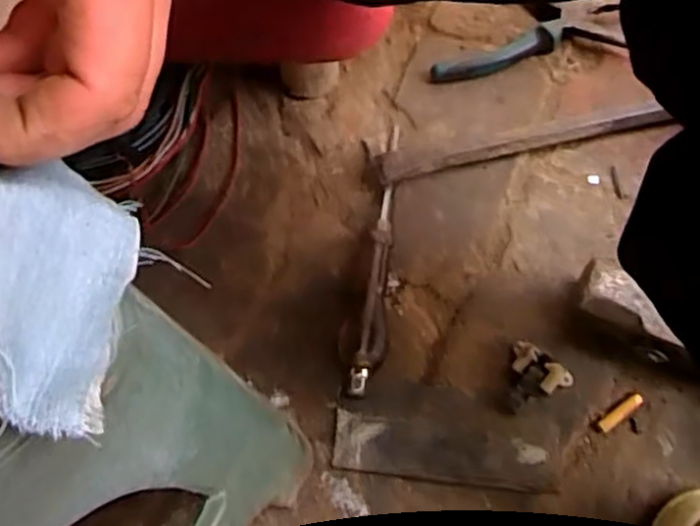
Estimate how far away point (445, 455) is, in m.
0.46
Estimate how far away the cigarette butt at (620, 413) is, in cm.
47.7
